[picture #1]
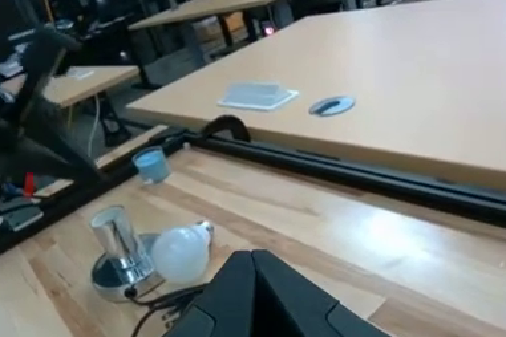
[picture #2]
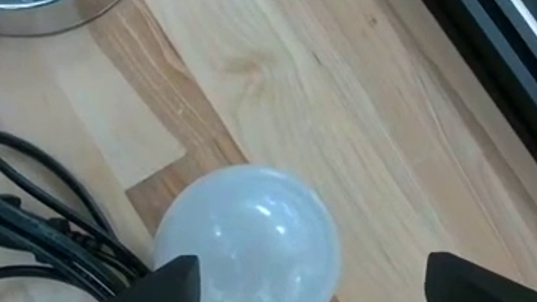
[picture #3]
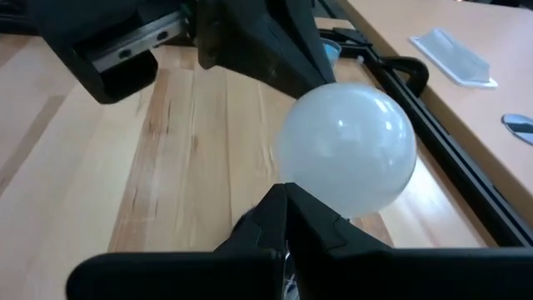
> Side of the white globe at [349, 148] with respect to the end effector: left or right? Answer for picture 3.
right
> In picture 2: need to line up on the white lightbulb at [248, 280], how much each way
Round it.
left 2cm, down 2cm
